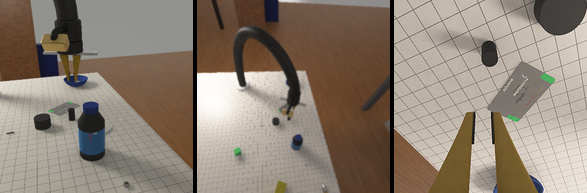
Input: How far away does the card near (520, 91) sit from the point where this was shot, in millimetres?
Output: Maybe 255 mm.
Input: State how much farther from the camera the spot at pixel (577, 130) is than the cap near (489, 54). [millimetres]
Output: Close to 117 mm.
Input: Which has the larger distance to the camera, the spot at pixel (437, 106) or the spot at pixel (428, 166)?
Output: the spot at pixel (428, 166)
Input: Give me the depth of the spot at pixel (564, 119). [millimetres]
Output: Roughly 290 mm from the viewpoint.
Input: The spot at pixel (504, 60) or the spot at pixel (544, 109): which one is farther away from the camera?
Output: The spot at pixel (544, 109) is further away.
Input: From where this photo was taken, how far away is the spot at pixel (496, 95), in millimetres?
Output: Approximately 258 mm.
